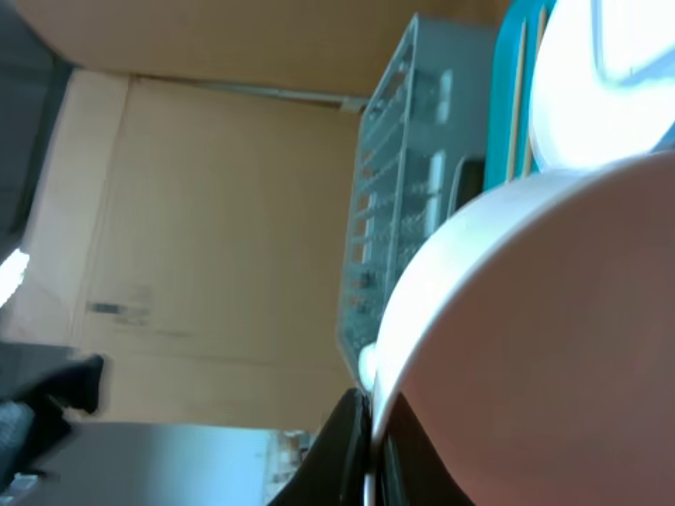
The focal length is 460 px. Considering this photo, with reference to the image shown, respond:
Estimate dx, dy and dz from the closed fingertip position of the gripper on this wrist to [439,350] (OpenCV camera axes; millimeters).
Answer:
(19, -9, 21)

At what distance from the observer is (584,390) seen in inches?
5.22

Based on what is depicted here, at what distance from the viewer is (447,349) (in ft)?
0.383

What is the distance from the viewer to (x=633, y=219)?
0.111 meters

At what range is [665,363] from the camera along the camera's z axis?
0.423ft

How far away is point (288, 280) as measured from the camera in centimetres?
109.3

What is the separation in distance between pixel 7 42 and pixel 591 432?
382.7cm

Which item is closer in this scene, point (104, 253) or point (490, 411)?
point (490, 411)

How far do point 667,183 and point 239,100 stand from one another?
3.704ft

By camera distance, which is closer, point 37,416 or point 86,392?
point 37,416

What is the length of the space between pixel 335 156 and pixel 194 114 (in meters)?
0.349

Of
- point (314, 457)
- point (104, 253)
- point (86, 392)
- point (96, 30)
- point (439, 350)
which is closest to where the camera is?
point (314, 457)

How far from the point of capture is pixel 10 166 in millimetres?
2963

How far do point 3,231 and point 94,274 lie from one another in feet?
7.940

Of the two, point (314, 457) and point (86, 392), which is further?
point (86, 392)

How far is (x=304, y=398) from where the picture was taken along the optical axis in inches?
41.73

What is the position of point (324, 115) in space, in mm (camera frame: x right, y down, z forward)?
(-31, -341, 1138)

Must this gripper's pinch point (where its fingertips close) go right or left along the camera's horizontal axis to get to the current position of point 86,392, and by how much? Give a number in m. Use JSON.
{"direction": "left", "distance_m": 0.270}

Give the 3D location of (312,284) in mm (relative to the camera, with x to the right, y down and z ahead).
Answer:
(-56, 75, 1096)

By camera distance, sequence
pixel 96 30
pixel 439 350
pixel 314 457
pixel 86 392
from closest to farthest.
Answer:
pixel 314 457 → pixel 439 350 → pixel 86 392 → pixel 96 30

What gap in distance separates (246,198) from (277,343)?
1.147 feet

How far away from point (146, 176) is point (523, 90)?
0.908 meters

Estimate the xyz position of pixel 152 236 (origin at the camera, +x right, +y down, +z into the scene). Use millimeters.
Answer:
(-421, -37, 1077)

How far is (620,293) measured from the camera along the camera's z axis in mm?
124

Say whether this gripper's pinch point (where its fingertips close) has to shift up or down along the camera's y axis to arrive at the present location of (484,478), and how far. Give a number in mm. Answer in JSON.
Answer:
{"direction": "down", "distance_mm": 31}

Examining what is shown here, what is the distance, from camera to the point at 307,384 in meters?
1.065

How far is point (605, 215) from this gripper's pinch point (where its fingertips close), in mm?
76
